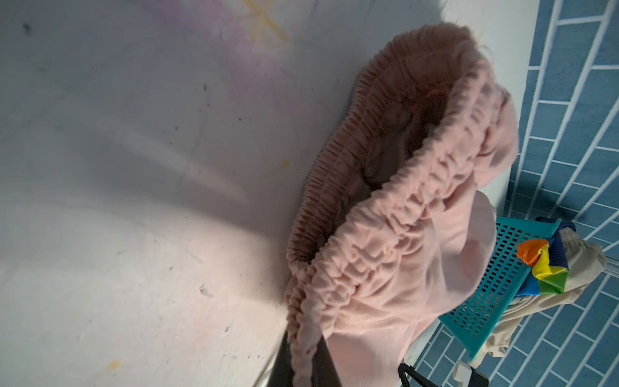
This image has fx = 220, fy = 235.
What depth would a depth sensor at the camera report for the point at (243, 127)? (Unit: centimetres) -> around 9.3 centimeters
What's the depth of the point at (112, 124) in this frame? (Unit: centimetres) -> around 6.8 centimeters
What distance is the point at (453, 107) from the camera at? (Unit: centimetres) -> around 7.5 centimeters
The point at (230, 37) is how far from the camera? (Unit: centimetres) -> around 7.8 centimeters
